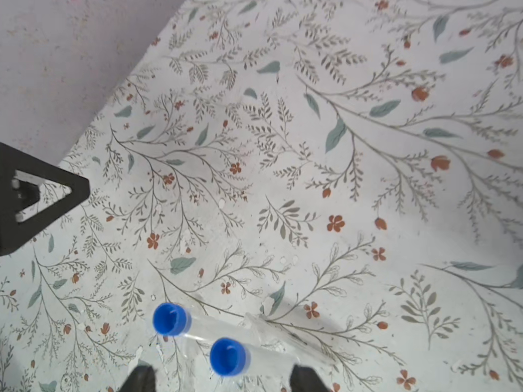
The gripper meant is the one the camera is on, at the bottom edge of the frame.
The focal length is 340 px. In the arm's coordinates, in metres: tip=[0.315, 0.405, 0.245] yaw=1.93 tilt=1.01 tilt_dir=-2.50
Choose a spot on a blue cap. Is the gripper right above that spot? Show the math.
Blue cap: at (228, 351)
Spot straight below the gripper: (332, 382)
Offset right in the image ≈ -0.024 m
Offset up in the image ≈ 0.013 m
Image right, in the arm's axes = (cos(yaw), sin(yaw)) = (cos(1.93), sin(1.93)) = (-0.352, 0.936)
Image up, in the arm's axes = (-sin(yaw), cos(yaw)) = (-0.936, -0.352)
Move = offset right * image right + offset up * image up = -0.024 * (-0.352, 0.936) + 0.013 * (-0.936, -0.352) = (-0.004, -0.027) m
New position = tip + move = (0.315, 0.405) + (-0.004, -0.027) = (0.311, 0.378) m
Distance to move = sqrt((-0.004)^2 + (-0.027)^2) = 0.027 m
Lined up (within 0.02 m)? 0.027 >= 0.02, so no
